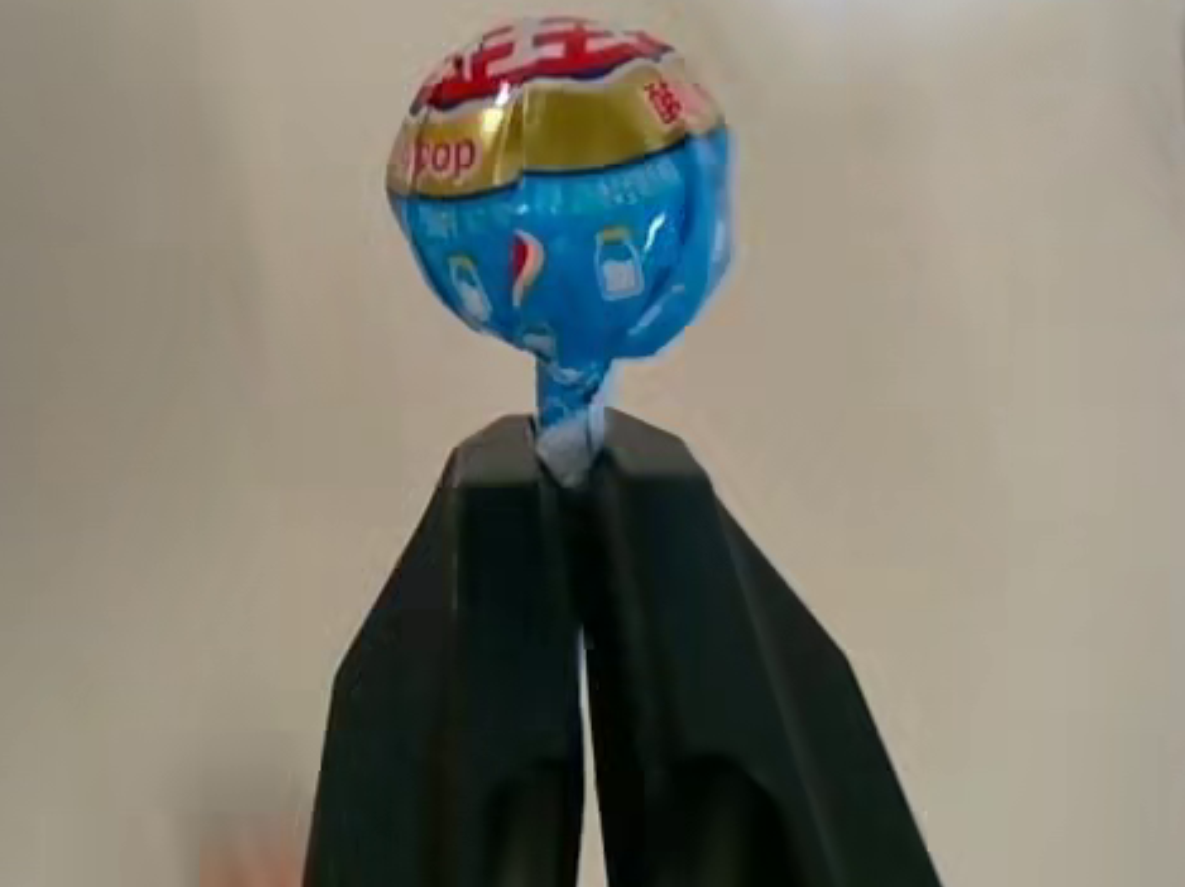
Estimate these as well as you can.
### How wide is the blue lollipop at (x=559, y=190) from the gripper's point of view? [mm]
Probably around 29 mm.

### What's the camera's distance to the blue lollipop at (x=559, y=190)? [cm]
The blue lollipop at (x=559, y=190) sits about 8.0 cm away.

